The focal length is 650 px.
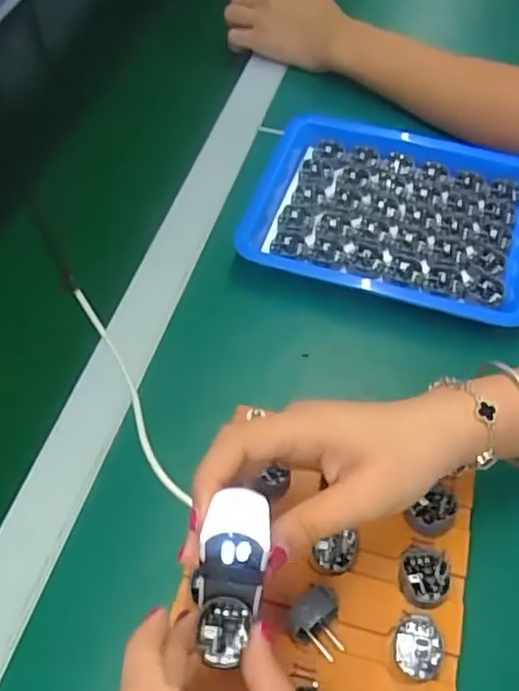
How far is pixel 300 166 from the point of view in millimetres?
537

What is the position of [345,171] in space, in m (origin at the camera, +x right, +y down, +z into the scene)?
(0.072, -0.146, 0.538)

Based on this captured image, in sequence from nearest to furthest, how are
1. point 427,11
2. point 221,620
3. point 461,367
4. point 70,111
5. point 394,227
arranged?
point 221,620
point 461,367
point 394,227
point 427,11
point 70,111

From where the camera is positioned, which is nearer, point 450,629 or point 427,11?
point 450,629

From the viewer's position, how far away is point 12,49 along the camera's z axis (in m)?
1.20

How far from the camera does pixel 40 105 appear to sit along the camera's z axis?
134.9 cm

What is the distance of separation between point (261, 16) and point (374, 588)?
52.5 cm

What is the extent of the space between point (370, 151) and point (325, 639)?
1.251 ft

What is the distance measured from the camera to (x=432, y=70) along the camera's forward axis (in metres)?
0.56

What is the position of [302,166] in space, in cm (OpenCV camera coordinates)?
(3.6, -15.1, 53.7)

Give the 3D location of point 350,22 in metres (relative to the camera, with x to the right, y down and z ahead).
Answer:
(0.085, -0.300, 0.588)

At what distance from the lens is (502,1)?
0.84 metres

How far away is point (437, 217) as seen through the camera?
0.51 metres

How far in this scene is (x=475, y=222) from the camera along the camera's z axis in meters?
0.51

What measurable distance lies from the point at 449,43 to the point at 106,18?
0.94 metres

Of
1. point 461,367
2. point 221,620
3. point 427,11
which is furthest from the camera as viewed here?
point 427,11

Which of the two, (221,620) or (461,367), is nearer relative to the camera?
(221,620)

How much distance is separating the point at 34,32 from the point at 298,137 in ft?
3.06

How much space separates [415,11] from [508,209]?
1.527 ft

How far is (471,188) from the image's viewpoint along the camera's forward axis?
1.721 ft

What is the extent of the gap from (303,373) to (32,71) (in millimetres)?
1118

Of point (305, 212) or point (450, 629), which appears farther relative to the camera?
point (305, 212)

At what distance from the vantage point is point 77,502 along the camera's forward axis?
0.39 meters
